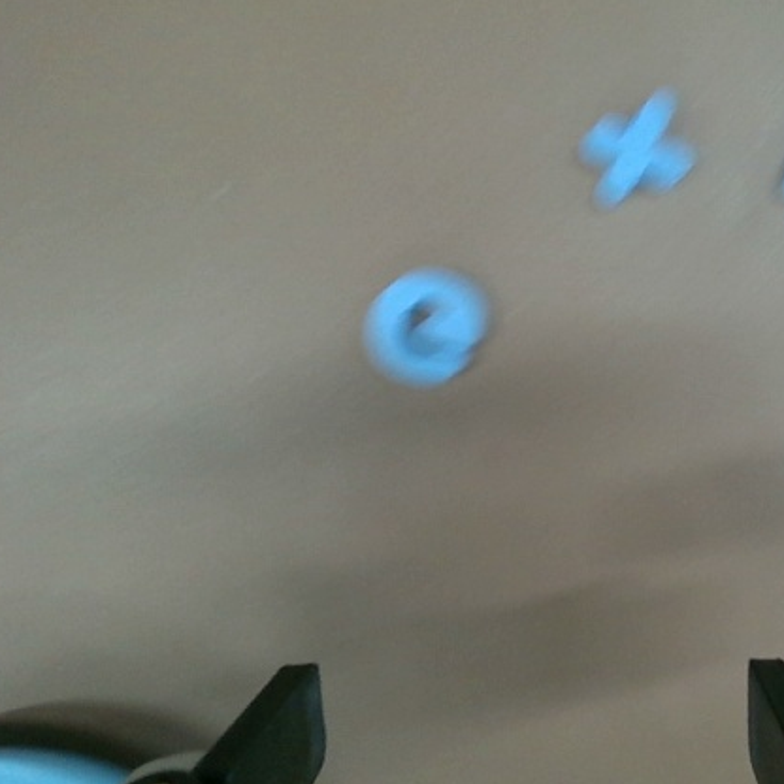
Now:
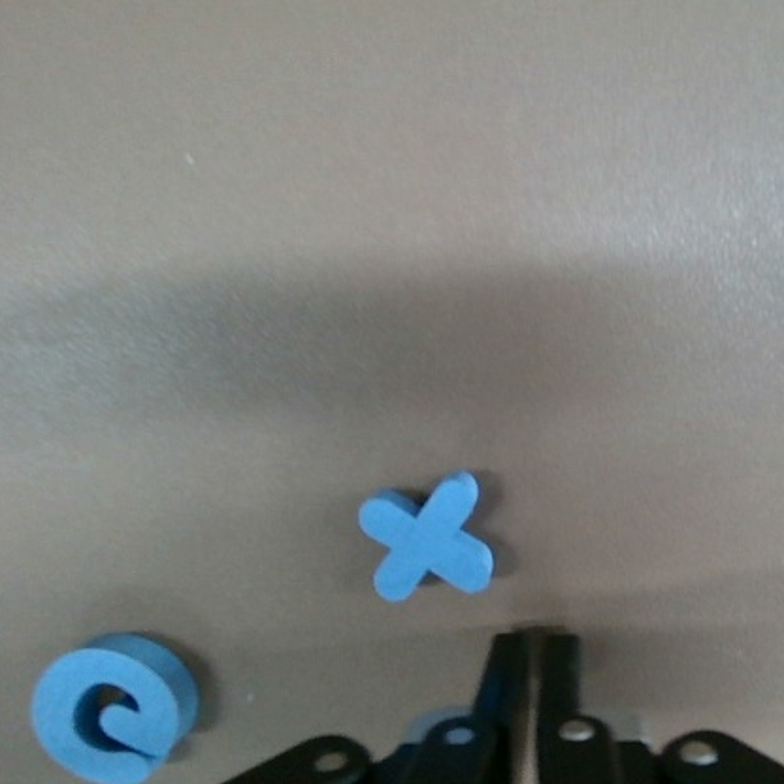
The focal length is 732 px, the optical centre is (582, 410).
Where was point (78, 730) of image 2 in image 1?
[404, 340]
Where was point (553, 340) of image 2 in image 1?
out of view
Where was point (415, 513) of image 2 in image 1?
[627, 128]
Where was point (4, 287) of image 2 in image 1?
[318, 25]
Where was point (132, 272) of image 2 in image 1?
out of view
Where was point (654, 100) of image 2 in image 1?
out of view
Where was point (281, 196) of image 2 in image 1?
out of view
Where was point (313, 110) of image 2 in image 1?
out of view
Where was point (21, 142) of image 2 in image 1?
out of view
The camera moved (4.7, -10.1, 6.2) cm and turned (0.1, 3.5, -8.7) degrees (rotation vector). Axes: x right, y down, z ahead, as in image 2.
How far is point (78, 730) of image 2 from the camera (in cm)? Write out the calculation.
Match in image 1: (404, 340)
Lens distortion: small
Without the rotation = (404, 340) rotated by (-0.1, -3.5, 8.7) degrees = (369, 310)
Disparity in y = 310 - 730 = -420 px
Pixels from centre = 310 - 410 = -100 px
Depth = (focal length * move down - pixels from centre * move ahead) / disparity = (732 * (-10.1) - (-100) * 6.2) / (-420) = (-7393.2 - (-620)) / (-420) = -6773.2 / (-420) = 16.1 cm
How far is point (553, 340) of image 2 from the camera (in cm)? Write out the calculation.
Match in image 1: out of view, so can't triangulate
Depth: about 15.2 cm
